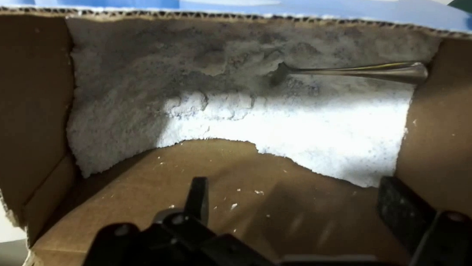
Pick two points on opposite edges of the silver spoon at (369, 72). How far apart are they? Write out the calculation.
Real span ~ 13.1 cm
Edges: (271, 74), (427, 72)
Span in pixels = sqrt((427 - 271)**2 + (74 - 72)**2) = 156 px
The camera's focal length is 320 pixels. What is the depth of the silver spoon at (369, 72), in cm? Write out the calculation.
Distance from the camera = focal length * real span / span in pixels = 320 * 13.1 / 156 = 26.9 cm
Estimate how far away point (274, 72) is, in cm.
30.7
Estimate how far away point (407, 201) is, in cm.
13.4
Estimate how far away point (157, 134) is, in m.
0.334
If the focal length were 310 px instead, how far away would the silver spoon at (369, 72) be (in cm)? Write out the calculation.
Distance from the camera = focal length * real span / span in pixels = 310 * 13.1 / 156 = 26.0 cm
